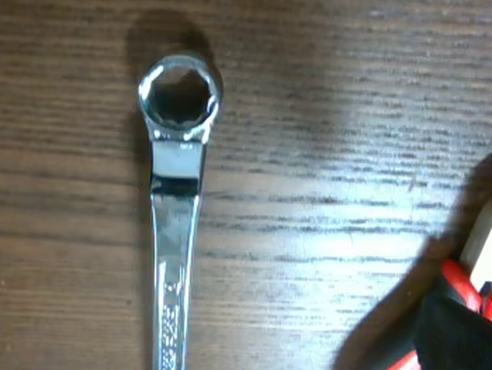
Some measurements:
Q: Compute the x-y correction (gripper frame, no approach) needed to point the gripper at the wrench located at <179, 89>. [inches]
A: You'd move 0.2 in left and 1.5 in up.
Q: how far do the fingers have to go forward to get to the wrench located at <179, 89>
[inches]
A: Around 1.3 in forward.
